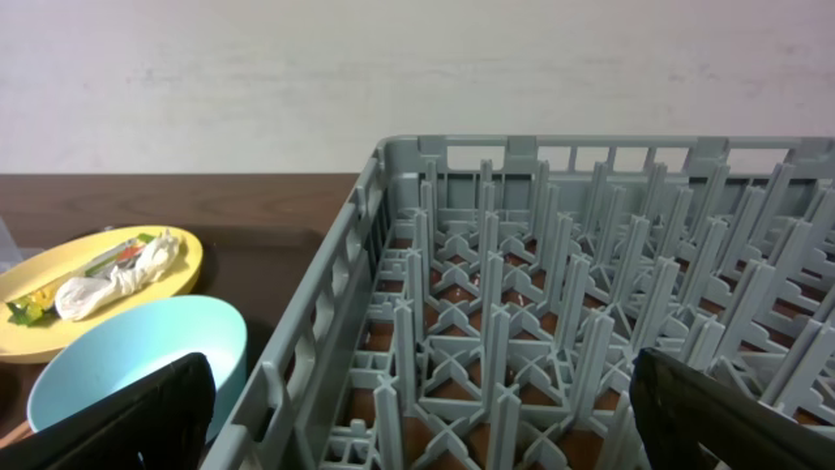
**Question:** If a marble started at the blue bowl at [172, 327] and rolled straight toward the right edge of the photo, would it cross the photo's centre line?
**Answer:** yes

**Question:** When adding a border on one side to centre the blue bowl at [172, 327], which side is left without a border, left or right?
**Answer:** right

